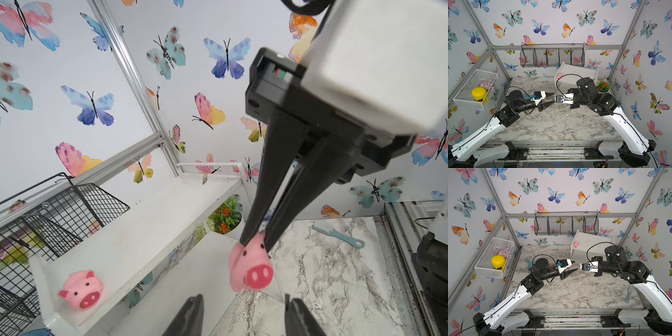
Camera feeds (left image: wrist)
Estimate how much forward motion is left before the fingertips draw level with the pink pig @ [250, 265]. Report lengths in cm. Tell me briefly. Approximately 1.9 centimeters.
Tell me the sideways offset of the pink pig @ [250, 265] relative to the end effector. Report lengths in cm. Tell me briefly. Estimate: 0.5 centimeters right.
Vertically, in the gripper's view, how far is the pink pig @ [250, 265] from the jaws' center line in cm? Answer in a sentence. Move 0.3 centimeters up.
